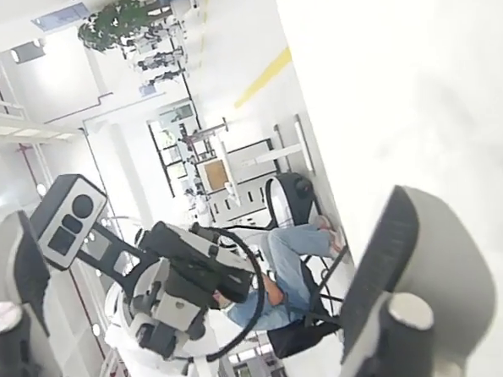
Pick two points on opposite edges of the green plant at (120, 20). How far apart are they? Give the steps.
Physical size ≈ 112.8 cm
Opposite edges: (83, 42), (151, 4)
Apparent size = √((151 − 83)² + (42 − 4)²) = 78 px
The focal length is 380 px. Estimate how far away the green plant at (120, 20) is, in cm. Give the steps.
Distance from the camera = focal length × physical size / apparent size = 380 × 112.8 / 78 = 549.5 cm
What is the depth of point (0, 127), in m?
6.03
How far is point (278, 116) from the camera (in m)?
3.34
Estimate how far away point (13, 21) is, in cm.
466.5
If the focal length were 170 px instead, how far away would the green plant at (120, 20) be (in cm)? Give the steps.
Distance from the camera = focal length × physical size / apparent size = 170 × 112.8 / 78 = 245.8 cm
